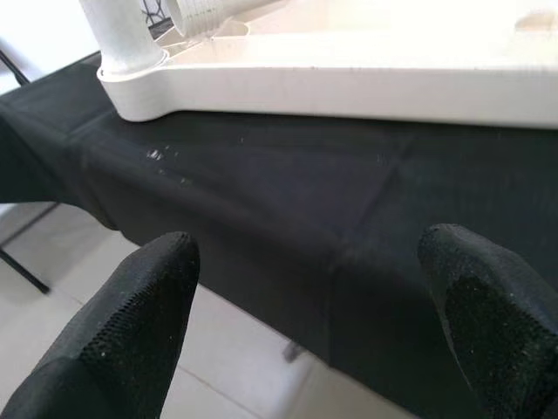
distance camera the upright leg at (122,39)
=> Around 26.2cm.
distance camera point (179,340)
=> Around 8.1cm.
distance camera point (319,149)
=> Around 23.1cm.
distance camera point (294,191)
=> Around 20.8cm.
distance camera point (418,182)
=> Around 19.7cm.
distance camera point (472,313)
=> Around 7.4cm.
